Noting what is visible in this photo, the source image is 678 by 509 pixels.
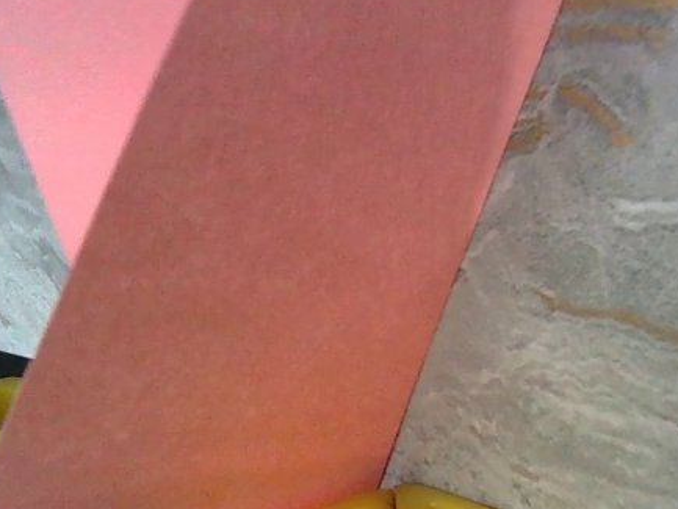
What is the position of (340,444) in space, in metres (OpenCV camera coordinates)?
(0.000, 0.025, 0.080)

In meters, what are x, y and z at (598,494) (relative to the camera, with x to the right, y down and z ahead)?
(0.029, 0.027, 0.065)

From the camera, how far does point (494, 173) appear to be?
67mm

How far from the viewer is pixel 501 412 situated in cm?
7.3

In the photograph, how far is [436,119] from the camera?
2.45 inches

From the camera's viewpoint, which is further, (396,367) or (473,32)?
(396,367)

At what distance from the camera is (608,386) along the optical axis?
0.062m

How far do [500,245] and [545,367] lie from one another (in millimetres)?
15

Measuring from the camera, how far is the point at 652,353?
0.057m

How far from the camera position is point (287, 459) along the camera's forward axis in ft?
0.245

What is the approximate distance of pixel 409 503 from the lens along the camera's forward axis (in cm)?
8.0

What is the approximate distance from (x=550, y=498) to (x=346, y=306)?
3.4cm

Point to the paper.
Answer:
(260,252)

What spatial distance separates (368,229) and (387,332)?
0.050 ft

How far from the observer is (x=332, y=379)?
7.3 centimetres

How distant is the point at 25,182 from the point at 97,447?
0.502 feet
